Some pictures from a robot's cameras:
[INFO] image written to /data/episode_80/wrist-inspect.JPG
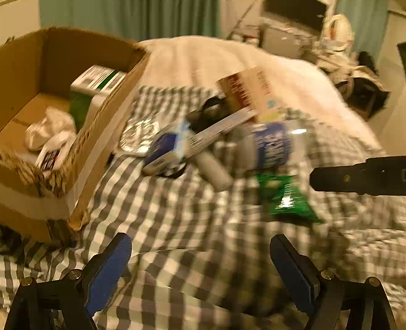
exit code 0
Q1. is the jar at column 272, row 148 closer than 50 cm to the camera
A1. Yes.

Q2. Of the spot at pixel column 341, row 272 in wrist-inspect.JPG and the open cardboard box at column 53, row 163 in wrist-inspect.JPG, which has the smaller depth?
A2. The spot at pixel column 341, row 272 in wrist-inspect.JPG.

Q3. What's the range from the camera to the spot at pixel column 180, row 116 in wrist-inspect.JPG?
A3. Roughly 32.3 cm.

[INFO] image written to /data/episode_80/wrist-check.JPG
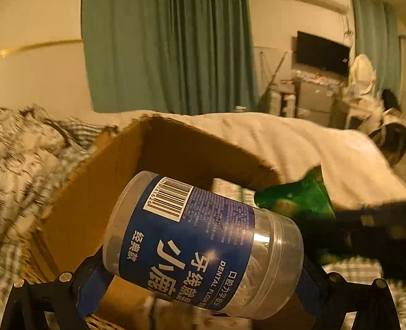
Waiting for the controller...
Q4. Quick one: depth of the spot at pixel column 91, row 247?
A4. Roughly 20.1 cm.

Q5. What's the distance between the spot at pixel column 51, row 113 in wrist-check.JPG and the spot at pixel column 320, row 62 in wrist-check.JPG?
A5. Roughly 258.3 cm.

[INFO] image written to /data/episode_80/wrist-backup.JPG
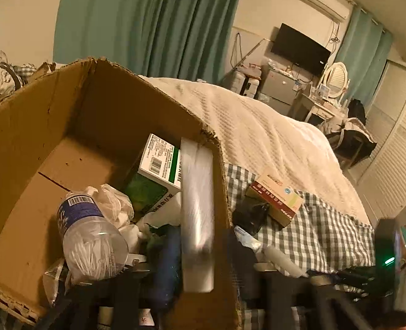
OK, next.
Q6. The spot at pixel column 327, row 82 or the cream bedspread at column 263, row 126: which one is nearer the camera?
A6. The cream bedspread at column 263, row 126.

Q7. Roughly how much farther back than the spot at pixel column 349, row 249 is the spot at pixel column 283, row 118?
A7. Roughly 34.6 cm.

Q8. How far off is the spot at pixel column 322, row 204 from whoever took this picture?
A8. Roughly 38.0 cm.

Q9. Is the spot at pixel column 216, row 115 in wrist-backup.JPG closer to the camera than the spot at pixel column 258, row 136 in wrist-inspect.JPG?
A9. No.

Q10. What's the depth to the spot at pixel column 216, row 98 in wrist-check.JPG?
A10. Roughly 240.4 cm.

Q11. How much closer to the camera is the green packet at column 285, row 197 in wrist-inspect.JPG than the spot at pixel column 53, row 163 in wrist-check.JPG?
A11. 11.2 cm.

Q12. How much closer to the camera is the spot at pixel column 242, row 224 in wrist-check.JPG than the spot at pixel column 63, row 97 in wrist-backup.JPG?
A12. 9.9 cm.

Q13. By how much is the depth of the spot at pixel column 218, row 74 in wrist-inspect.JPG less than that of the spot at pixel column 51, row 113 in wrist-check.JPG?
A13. 23.2 cm.

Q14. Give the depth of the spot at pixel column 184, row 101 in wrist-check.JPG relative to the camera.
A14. Roughly 248.0 cm.

